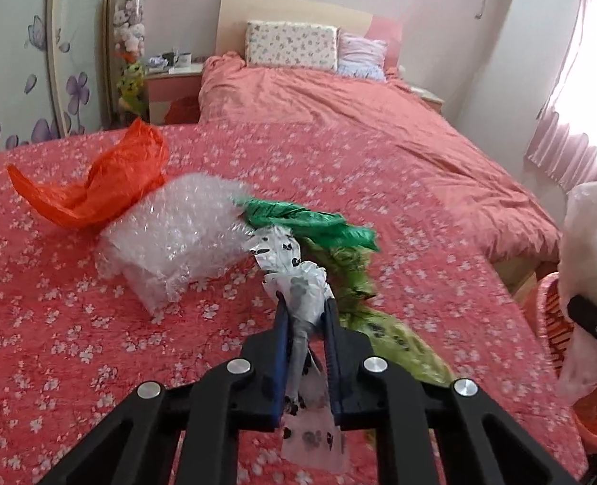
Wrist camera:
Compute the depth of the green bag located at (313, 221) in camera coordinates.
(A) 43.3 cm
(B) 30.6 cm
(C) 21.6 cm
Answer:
(C) 21.6 cm
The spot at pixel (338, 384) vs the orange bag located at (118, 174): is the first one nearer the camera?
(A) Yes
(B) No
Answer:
(A) Yes
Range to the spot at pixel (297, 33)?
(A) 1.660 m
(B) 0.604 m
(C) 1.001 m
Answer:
(A) 1.660 m
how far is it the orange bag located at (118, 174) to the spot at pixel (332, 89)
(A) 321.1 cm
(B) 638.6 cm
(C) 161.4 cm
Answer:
(C) 161.4 cm
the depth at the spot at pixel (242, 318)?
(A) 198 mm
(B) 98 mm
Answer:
(A) 198 mm
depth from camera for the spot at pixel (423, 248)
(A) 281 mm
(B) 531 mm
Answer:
(A) 281 mm
